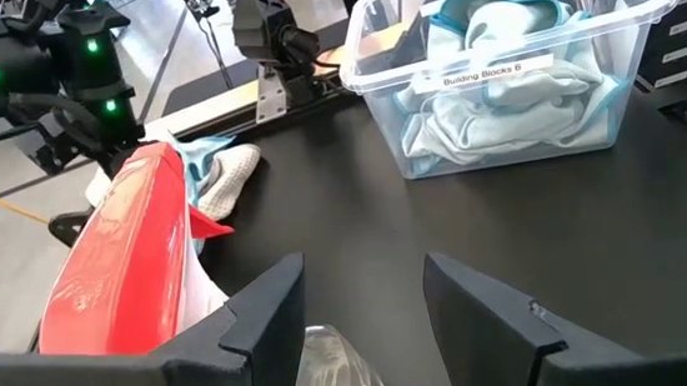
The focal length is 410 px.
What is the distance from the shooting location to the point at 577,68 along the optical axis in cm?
33.6

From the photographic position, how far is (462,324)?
0.083 m

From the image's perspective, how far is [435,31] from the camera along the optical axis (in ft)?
1.491

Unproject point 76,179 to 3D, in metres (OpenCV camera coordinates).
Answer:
(-1.890, -0.097, 2.790)

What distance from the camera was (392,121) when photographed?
39.0 centimetres

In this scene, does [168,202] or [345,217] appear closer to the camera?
[168,202]

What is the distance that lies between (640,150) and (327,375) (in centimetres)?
35.8

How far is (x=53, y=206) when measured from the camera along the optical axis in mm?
2638

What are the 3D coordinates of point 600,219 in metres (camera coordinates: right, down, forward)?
(0.224, 0.023, 0.357)

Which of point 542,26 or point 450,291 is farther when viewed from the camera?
point 542,26

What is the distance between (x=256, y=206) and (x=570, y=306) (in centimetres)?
36.2

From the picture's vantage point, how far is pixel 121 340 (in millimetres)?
98

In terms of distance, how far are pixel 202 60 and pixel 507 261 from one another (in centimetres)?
340.7

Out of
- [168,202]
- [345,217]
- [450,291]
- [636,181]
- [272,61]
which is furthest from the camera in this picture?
[272,61]

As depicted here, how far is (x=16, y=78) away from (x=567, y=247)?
486 mm

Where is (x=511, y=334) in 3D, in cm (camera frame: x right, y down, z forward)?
(2.7, 2.3, 6.5)

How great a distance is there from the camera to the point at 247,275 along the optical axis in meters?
0.449

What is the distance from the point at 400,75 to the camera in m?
0.345

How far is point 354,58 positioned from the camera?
388mm

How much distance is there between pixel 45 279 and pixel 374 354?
8.087 ft

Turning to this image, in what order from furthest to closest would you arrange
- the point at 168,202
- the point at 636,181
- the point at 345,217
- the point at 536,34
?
the point at 345,217 → the point at 636,181 → the point at 536,34 → the point at 168,202

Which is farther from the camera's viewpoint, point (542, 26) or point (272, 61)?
point (272, 61)

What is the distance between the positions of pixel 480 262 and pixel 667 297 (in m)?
0.134
